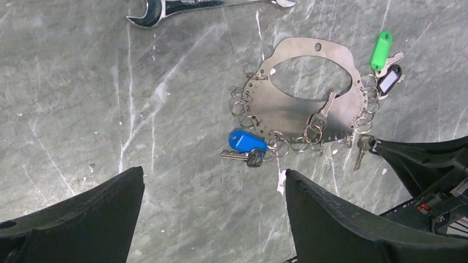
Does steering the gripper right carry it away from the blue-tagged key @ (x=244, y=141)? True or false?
False.
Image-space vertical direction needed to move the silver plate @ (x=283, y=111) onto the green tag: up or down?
Up.
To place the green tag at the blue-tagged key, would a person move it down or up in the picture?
Down.
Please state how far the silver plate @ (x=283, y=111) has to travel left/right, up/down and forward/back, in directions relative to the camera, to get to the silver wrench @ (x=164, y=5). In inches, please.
Left by 4.7 inches, then up by 3.4 inches, then back by 2.9 inches.
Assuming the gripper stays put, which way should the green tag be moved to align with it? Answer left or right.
Left.
